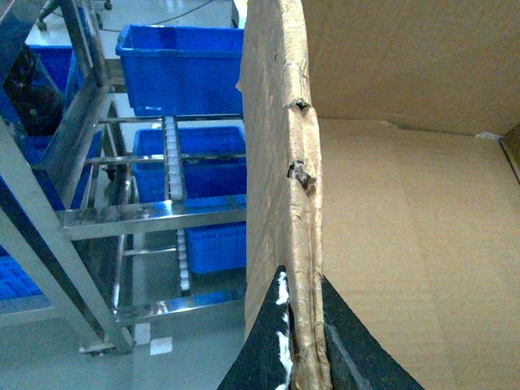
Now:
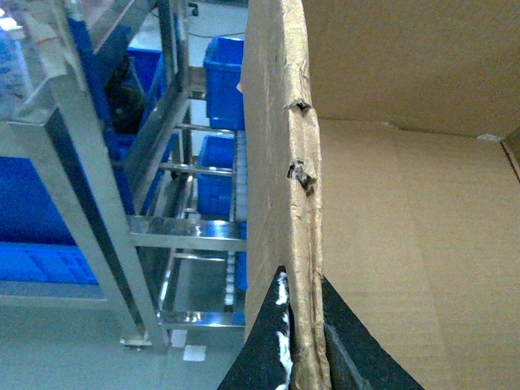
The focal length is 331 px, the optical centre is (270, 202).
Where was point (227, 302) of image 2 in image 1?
[183, 288]
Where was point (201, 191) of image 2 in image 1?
[141, 185]
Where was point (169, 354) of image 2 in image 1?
[135, 353]
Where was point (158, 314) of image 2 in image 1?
[114, 312]
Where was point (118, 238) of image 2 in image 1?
[50, 235]
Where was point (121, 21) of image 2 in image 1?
[11, 11]
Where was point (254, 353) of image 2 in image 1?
on the gripper
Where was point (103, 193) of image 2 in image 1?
[23, 188]
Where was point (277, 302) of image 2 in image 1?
on the gripper
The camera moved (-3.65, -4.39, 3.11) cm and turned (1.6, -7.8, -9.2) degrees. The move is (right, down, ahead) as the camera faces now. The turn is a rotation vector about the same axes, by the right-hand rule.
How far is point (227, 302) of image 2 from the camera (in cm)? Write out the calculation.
Match in image 1: (183, 288)
Lens distortion: small
Without the rotation = (183, 288) rotated by (-1.6, 7.8, 9.2) degrees = (216, 284)
Parallax in y = 284 - 302 = -18 px
Pixels from centre = 284 - 202 = 82 px
Depth = (focal length · move down - pixels from centre · move ahead) / parallax = (331 · (-4.39) - 82 · 3.11) / (-18) = (-1453.09 - 255.02) / (-18) = -1708.11 / (-18) = 94.9 cm
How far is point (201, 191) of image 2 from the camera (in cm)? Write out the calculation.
Match in image 1: (141, 185)
Lens distortion: small
Without the rotation = (141, 185) rotated by (-1.6, 7.8, 9.2) degrees = (194, 179)
Parallax in y = 179 - 191 = -12 px
Pixels from centre = 179 - 202 = -23 px
Depth = (focal length · move down - pixels from centre · move ahead) / parallax = (331 · (-4.39) - (-23) · 3.11) / (-12) = (-1453.09 - (-71.53)) / (-12) = -1381.56 / (-12) = 115.1 cm
